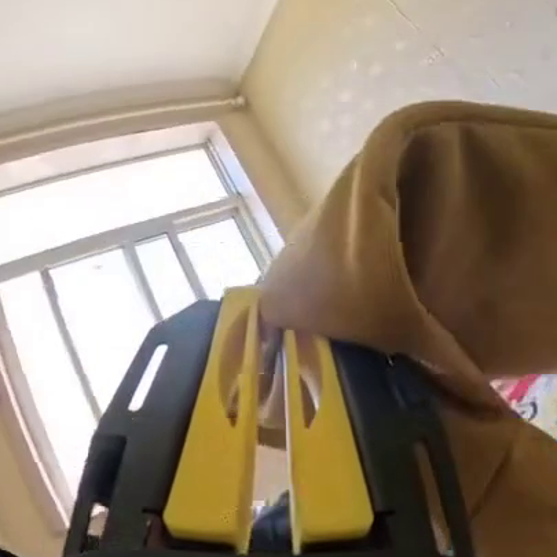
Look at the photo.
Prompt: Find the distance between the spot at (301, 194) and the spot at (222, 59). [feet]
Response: I'd say 3.6 feet.

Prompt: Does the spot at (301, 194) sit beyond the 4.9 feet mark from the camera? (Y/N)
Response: Y

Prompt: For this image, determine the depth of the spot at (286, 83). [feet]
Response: Somewhere near 7.3 feet.

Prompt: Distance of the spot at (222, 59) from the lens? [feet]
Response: 7.8 feet, roughly.

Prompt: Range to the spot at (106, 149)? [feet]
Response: Depth: 7.5 feet.

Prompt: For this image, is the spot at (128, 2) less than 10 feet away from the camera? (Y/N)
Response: Y

